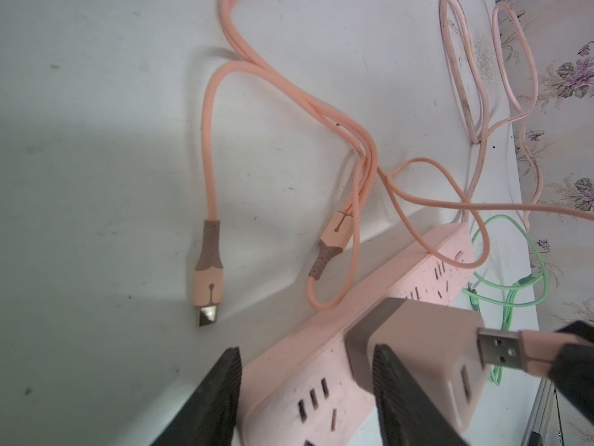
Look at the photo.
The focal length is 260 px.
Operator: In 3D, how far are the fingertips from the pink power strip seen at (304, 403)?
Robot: approx. 17 mm
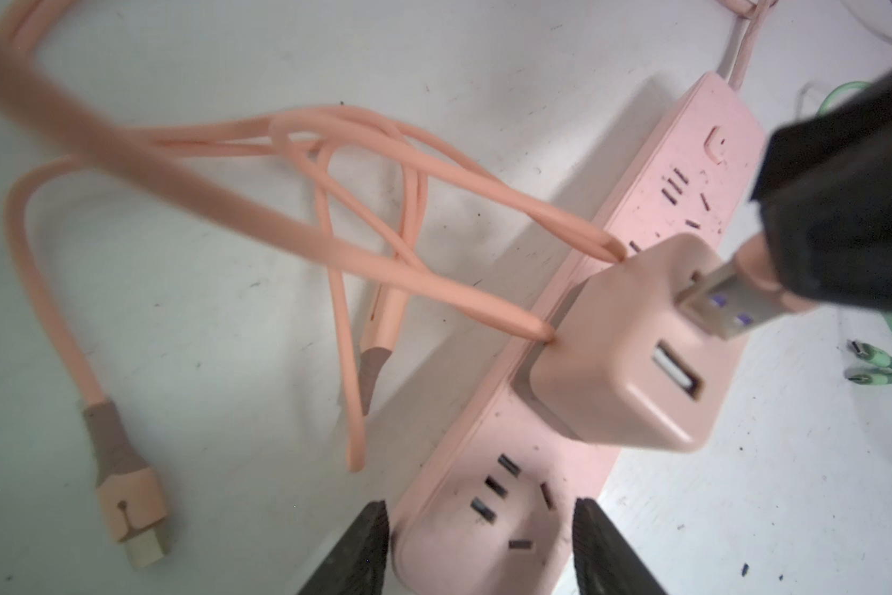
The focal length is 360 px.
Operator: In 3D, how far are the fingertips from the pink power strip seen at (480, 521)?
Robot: approx. 1 mm
